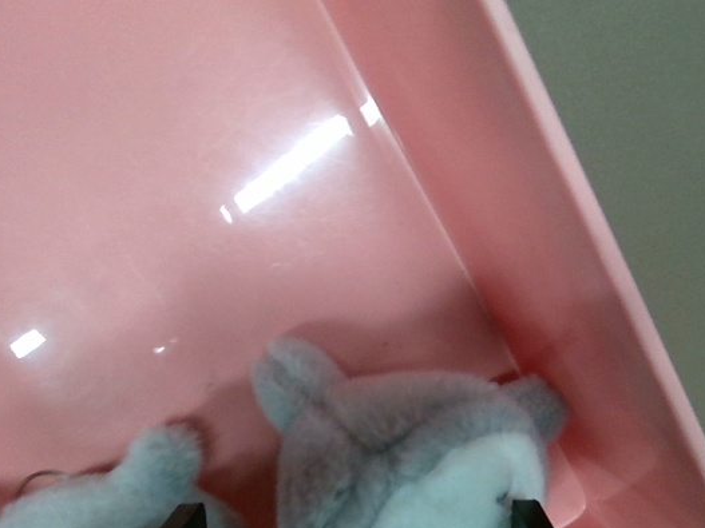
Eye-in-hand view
Query: To tow the pink bin near (205, 179) further from the centre of the photo, which side of it should the rope be tied to, left or right?
Result: Left
Query: Suppose a sheet of paper hides the photo's left half. Would most of the pink bin near (205, 179) be hidden?
Result: Yes
